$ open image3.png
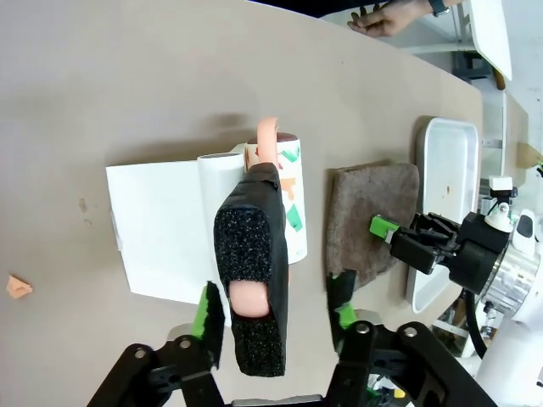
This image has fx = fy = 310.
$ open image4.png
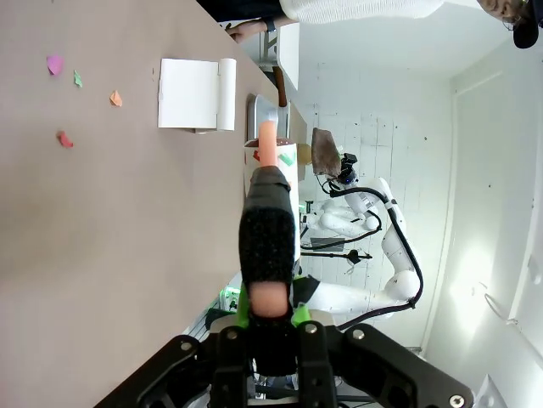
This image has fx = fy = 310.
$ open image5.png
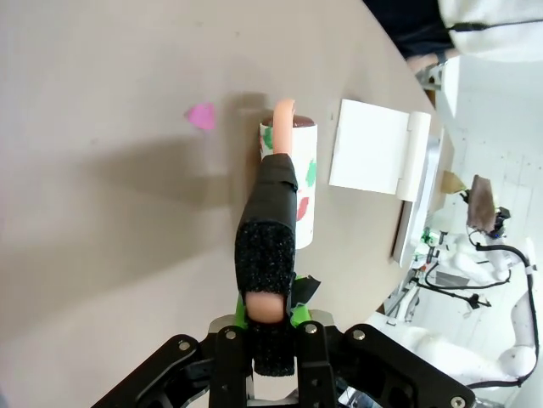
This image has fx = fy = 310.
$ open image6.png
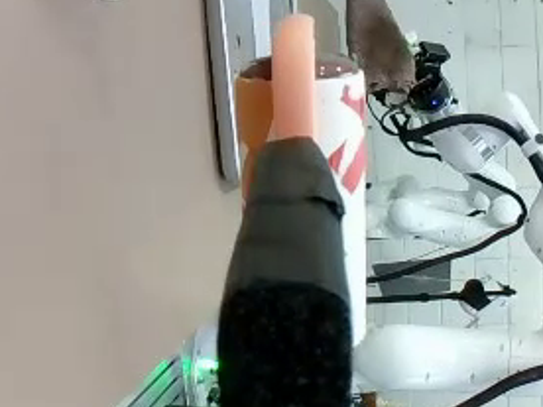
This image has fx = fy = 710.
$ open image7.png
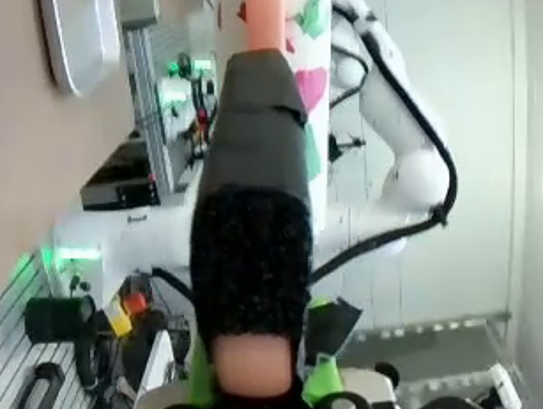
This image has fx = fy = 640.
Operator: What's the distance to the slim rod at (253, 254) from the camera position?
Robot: About 3.9 inches
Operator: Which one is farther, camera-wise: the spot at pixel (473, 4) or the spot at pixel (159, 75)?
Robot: The spot at pixel (473, 4)
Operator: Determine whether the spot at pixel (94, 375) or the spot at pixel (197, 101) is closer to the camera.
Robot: The spot at pixel (94, 375)
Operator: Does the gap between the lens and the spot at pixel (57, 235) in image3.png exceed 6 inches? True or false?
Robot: True
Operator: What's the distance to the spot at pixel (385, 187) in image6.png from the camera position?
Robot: About 136.9 inches
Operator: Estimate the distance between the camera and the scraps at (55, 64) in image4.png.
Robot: About 8.0 inches
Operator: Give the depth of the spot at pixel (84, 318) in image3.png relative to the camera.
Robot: About 8.1 inches
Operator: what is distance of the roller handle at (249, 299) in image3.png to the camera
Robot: About 4.5 inches
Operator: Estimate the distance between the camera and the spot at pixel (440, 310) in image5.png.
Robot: About 143.9 inches
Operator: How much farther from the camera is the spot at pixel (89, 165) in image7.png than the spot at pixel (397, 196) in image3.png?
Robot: 22.1 inches
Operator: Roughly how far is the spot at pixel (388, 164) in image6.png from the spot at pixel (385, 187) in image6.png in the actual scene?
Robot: About 21.6 inches
